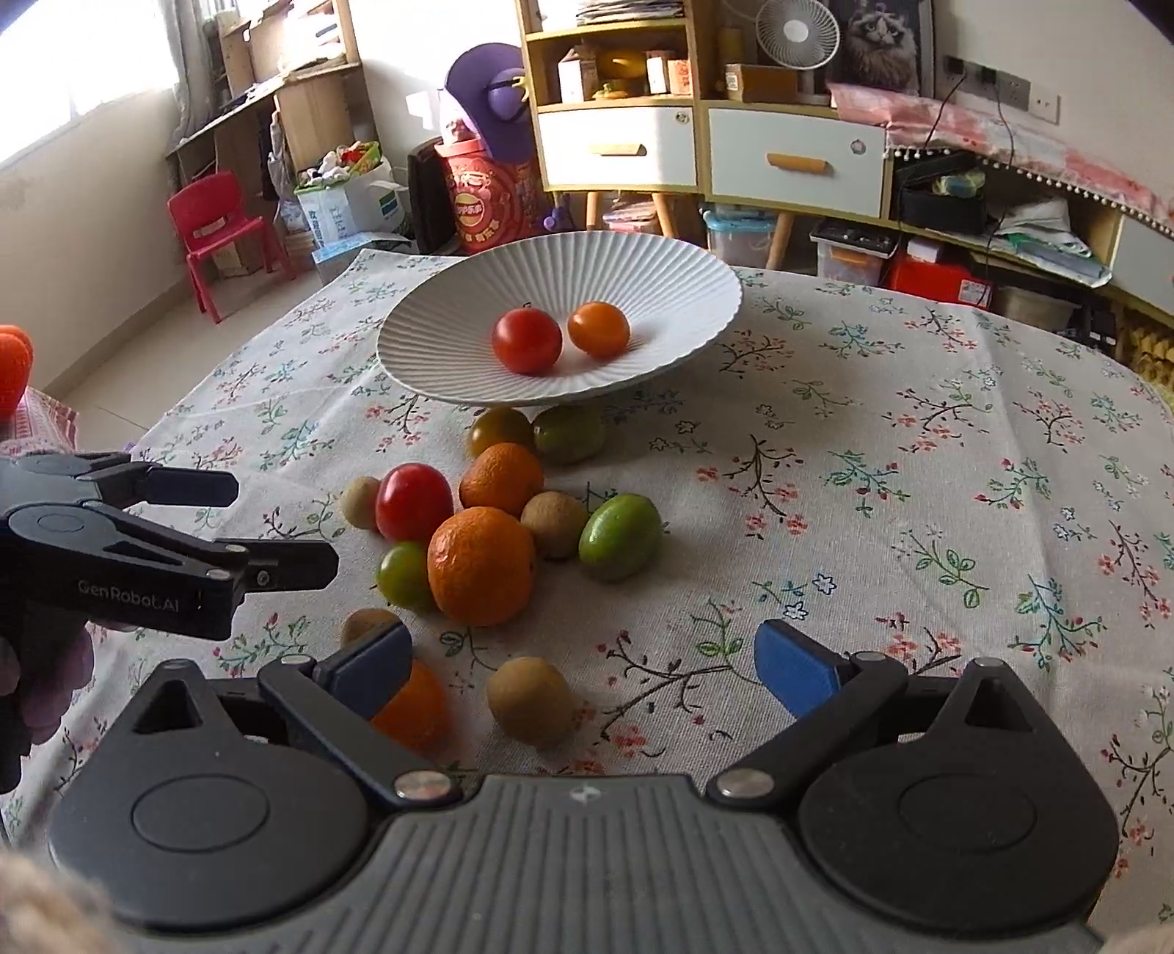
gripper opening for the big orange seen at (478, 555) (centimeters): 3.7
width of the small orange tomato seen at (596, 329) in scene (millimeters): 35
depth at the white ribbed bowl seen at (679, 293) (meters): 0.310
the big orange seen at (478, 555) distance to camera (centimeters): 17.9
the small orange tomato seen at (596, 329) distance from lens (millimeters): 290
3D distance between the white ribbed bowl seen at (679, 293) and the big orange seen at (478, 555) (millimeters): 214
